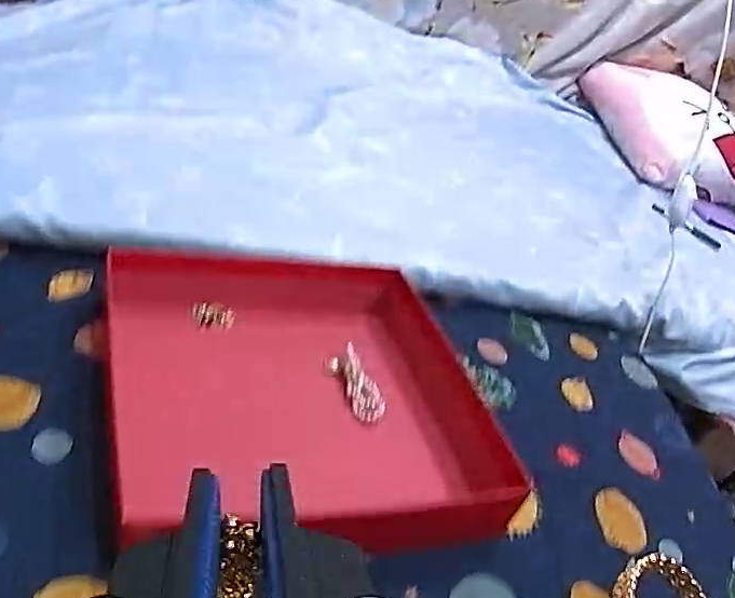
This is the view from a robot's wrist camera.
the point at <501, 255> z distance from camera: 68 cm
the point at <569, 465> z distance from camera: 49 cm
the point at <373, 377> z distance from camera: 51 cm
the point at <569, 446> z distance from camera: 51 cm
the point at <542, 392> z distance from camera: 56 cm
